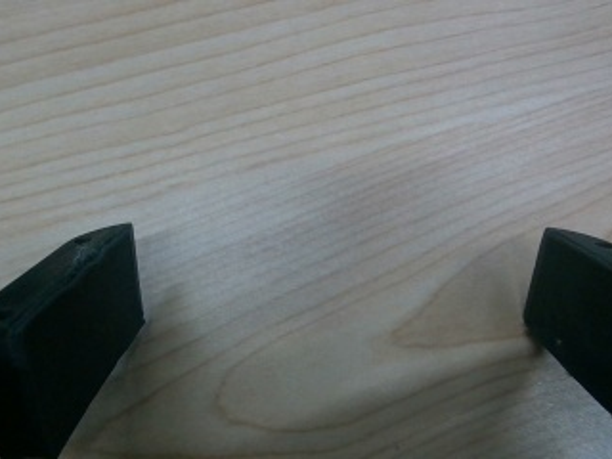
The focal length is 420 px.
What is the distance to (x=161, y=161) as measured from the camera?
4.72 inches

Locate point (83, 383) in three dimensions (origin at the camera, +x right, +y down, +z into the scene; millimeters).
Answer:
(-37, 26, 68)

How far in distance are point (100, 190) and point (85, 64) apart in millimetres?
51

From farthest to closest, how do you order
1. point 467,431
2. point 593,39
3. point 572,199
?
point 593,39, point 572,199, point 467,431

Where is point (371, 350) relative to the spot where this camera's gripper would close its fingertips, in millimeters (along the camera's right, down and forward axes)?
(9, 21, -17)

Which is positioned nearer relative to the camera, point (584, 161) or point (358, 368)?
point (358, 368)

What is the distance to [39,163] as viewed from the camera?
12.1 centimetres

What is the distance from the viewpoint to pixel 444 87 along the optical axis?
129mm

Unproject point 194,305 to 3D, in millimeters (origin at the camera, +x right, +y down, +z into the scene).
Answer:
(-28, 19, 103)

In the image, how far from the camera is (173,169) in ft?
0.390

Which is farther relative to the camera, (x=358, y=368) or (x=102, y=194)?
(x=102, y=194)

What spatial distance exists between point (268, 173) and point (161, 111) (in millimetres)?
41

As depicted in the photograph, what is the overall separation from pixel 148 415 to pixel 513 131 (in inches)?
4.84

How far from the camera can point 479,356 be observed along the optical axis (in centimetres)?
9.6

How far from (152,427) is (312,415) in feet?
0.118

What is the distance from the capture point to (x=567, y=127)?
0.401ft

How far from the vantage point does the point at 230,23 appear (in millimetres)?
142

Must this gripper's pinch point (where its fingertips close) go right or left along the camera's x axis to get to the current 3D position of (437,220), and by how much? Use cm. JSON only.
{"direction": "right", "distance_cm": 2.8}

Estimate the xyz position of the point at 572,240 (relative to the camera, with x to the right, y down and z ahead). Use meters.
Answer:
(0.050, 0.002, 0.078)

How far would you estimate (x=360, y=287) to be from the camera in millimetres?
104

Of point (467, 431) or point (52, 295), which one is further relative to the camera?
point (467, 431)

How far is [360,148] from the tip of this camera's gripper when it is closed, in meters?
0.033

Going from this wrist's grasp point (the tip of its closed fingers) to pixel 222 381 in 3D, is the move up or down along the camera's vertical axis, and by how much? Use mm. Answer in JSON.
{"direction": "down", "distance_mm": 28}

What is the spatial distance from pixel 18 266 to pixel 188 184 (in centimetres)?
5.0

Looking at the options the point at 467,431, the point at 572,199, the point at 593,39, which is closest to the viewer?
the point at 467,431

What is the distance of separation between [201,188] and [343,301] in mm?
50

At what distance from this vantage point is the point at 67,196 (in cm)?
11.6
